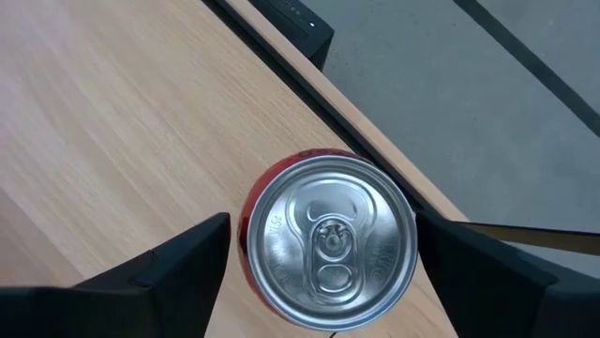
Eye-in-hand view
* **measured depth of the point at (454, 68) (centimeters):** 119.7
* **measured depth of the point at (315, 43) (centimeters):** 66.0
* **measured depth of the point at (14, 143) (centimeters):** 21.6
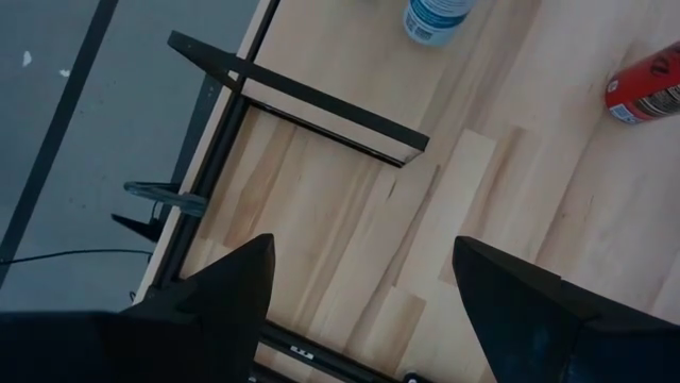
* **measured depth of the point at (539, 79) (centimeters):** 39.8
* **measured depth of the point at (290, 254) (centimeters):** 42.1
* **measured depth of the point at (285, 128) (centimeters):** 42.1
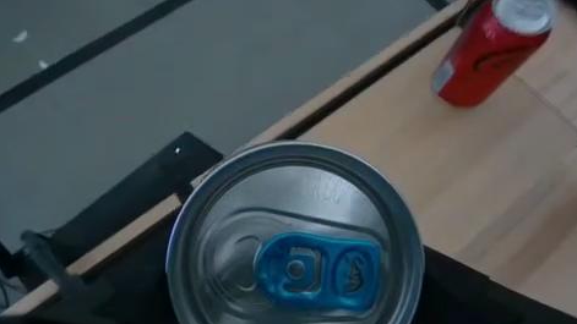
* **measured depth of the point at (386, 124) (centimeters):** 45.9
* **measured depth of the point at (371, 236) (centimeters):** 8.0
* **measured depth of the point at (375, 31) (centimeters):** 165.3
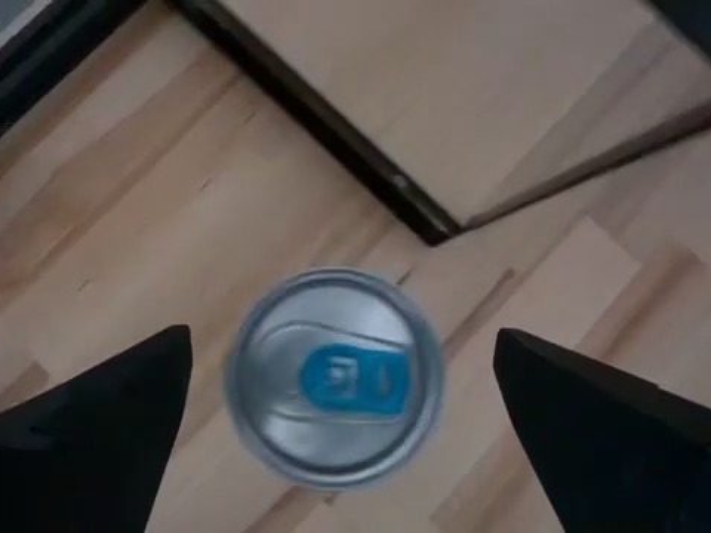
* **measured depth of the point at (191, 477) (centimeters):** 22.9
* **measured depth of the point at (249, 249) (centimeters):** 24.4
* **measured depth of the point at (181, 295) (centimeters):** 23.7
